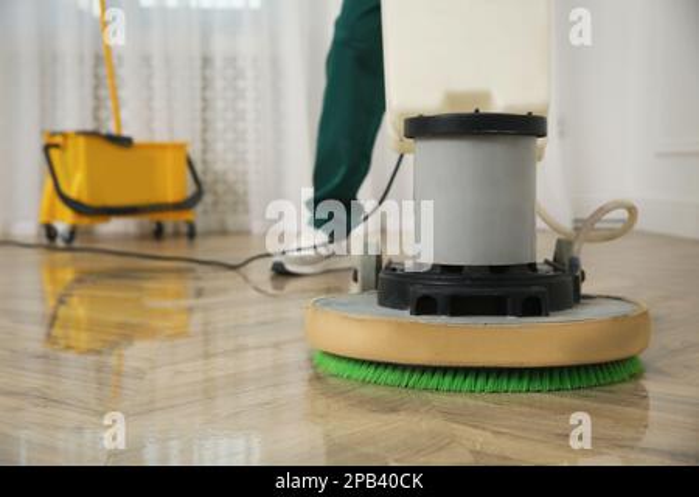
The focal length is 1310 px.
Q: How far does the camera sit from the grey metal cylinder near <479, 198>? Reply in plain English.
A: The range from the camera to the grey metal cylinder near <479, 198> is 1738 millimetres.
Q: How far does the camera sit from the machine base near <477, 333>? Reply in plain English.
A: The range from the camera to the machine base near <477, 333> is 1641 millimetres.
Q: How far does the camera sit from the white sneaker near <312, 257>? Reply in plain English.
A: The range from the camera to the white sneaker near <312, 257> is 2931 millimetres.
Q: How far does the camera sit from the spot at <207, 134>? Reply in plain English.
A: The range from the camera to the spot at <207, 134> is 4922 millimetres.
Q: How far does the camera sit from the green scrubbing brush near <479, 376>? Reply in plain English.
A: The range from the camera to the green scrubbing brush near <479, 376> is 1677 millimetres.
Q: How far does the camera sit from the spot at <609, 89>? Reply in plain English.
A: The range from the camera to the spot at <609, 89> is 5001 millimetres.
